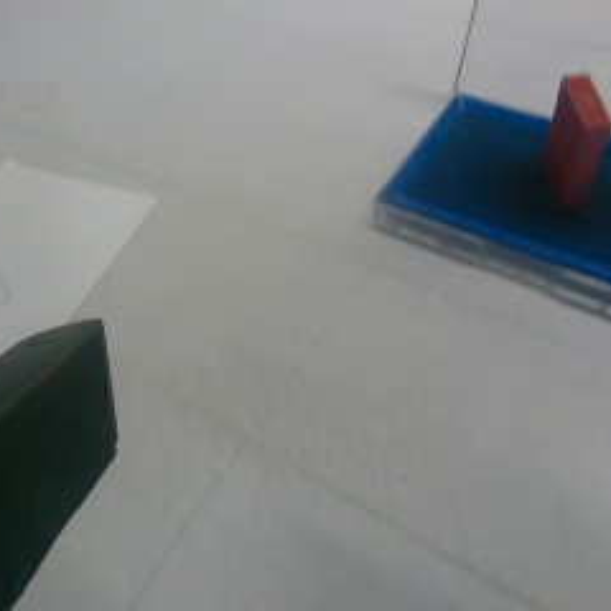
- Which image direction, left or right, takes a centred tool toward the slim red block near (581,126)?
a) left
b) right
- b)
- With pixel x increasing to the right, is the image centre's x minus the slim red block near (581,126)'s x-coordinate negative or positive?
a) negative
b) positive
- a)
